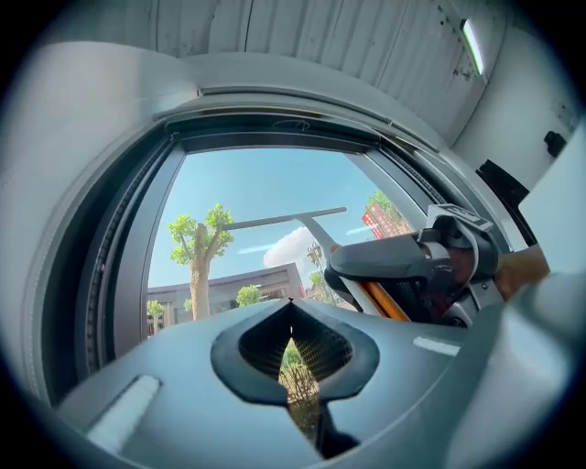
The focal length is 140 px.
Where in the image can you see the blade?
(285, 219)

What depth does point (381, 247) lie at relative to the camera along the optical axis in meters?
0.094

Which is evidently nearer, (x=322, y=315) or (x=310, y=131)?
(x=322, y=315)

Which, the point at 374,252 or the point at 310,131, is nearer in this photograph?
the point at 374,252

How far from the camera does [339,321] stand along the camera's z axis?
68mm

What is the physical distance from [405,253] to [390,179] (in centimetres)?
53.2

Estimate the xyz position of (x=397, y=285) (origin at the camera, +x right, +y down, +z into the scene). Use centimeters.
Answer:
(9.3, 4.7, 9.8)

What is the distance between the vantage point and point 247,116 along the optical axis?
304 millimetres

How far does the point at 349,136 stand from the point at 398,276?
53.3 centimetres

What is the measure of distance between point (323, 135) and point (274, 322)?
503 mm

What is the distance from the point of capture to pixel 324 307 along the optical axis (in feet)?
0.281

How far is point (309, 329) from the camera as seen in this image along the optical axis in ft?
0.261

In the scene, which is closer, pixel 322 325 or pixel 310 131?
pixel 322 325

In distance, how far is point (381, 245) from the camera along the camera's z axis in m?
0.095

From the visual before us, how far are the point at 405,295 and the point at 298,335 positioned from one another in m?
0.096

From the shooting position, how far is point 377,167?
49.8cm

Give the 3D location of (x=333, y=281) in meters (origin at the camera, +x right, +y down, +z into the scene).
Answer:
(0.037, 0.044, 0.115)

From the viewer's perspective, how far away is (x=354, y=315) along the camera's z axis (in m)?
0.072
